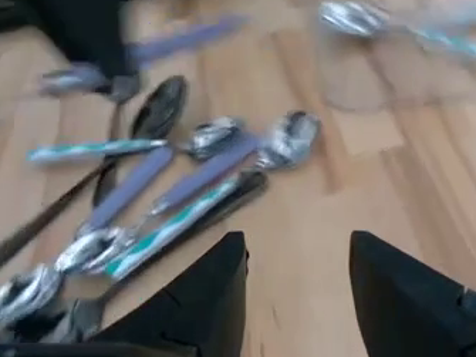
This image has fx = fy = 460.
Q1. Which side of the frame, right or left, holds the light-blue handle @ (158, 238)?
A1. left

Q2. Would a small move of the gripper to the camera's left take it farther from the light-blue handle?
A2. no

